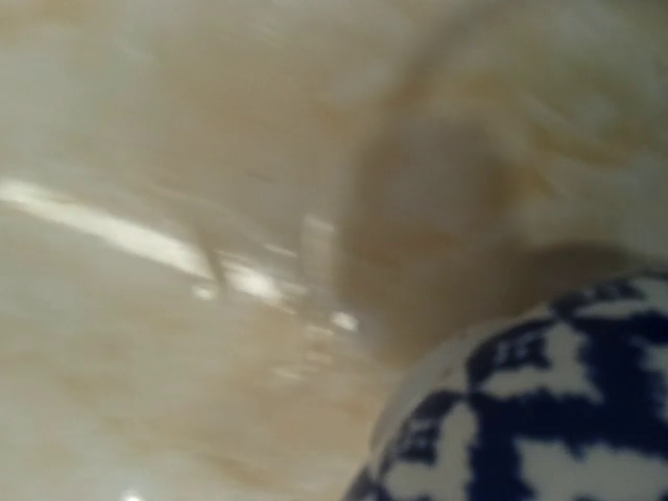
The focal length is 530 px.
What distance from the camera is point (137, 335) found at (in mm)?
144

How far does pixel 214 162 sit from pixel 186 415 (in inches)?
2.99

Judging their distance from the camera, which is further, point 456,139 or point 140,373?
point 140,373

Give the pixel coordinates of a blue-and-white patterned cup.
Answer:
(543, 418)

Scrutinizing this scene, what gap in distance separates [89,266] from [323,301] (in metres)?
0.065

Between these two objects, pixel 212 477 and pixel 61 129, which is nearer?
pixel 61 129

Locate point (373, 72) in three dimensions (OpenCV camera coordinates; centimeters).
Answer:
(1.0, -4.1, 12.0)

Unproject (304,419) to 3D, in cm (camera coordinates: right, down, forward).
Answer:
(-0.7, 4.9, 15.0)

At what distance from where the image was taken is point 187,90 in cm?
12.3

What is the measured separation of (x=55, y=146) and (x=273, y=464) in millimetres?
111

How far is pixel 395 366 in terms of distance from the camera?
143 millimetres

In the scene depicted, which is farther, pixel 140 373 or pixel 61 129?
pixel 140 373

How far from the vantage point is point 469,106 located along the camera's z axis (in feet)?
0.397

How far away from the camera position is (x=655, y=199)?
0.125 metres

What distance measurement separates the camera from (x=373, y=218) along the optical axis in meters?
0.130

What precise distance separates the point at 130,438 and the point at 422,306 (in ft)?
0.325

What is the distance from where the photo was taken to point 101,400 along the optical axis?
0.499 feet

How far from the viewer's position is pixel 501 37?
11.5 cm
